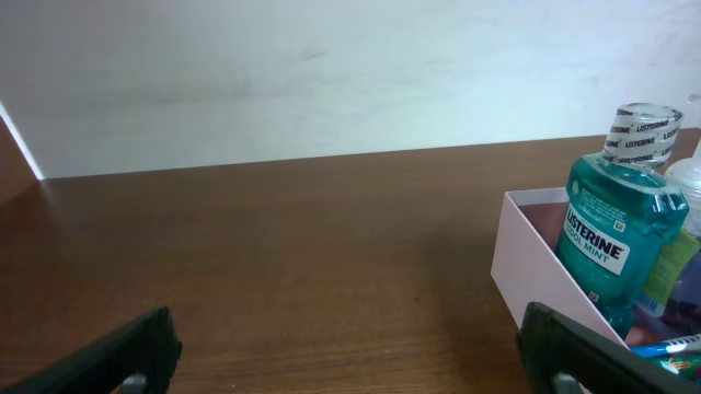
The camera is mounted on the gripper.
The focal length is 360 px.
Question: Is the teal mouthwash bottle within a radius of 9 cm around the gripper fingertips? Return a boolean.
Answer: false

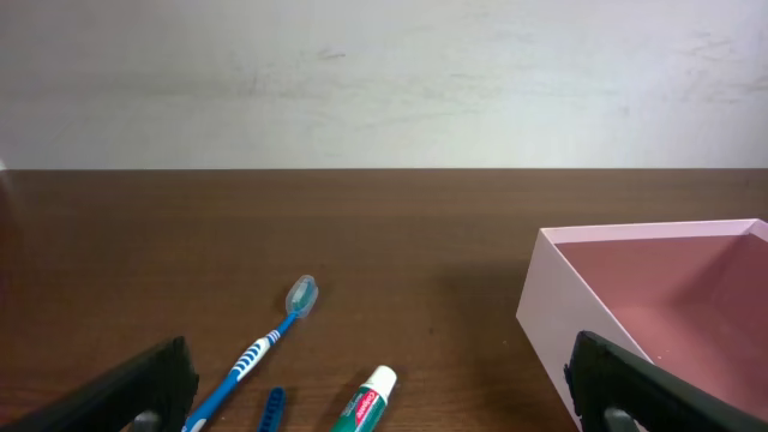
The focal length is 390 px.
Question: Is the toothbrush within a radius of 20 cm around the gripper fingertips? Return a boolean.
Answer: false

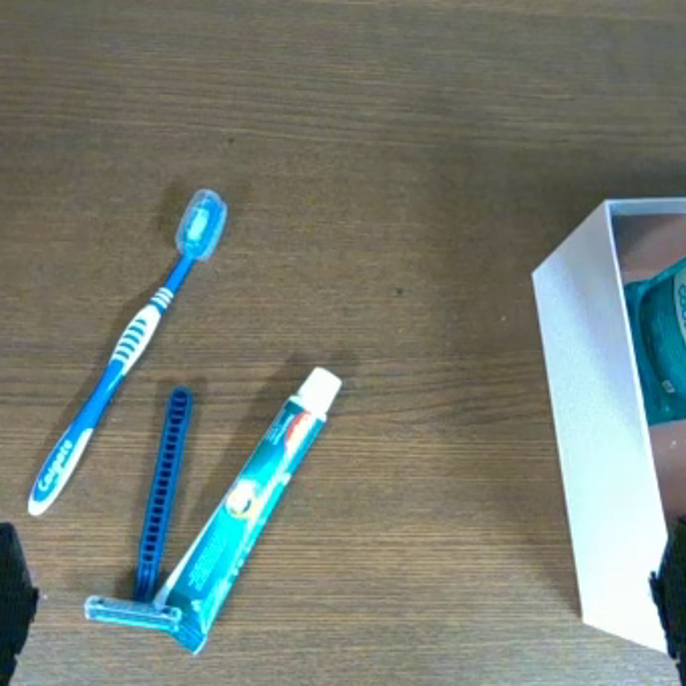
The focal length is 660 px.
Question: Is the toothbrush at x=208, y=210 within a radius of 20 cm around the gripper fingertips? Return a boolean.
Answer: false

